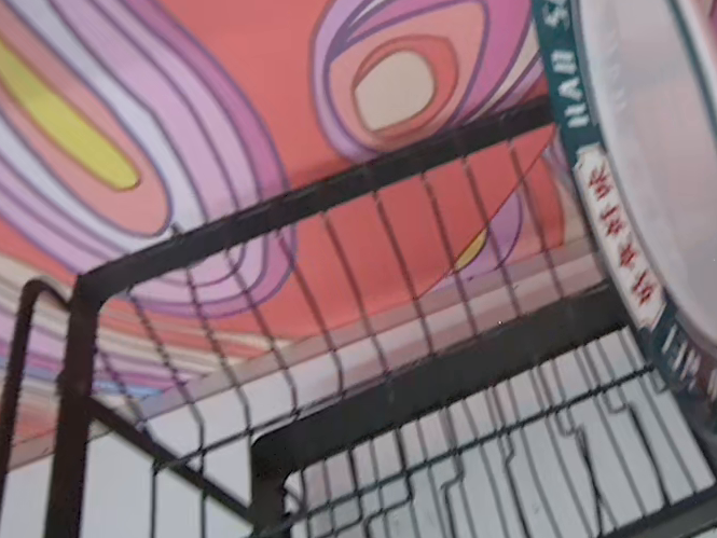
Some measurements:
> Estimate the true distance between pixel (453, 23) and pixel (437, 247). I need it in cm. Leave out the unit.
18.8
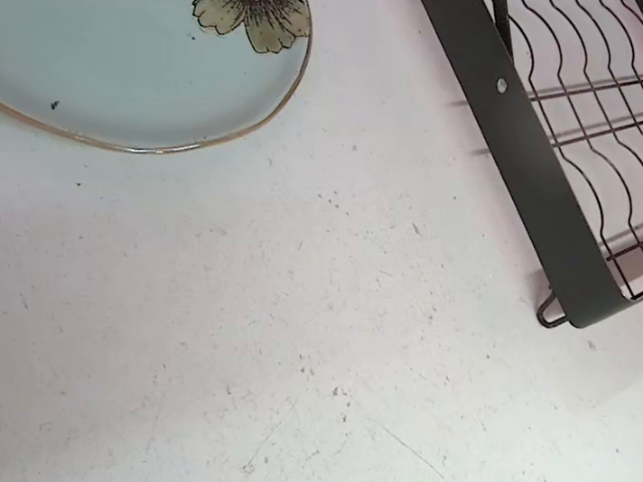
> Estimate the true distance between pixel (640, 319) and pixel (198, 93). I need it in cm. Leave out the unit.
33.8
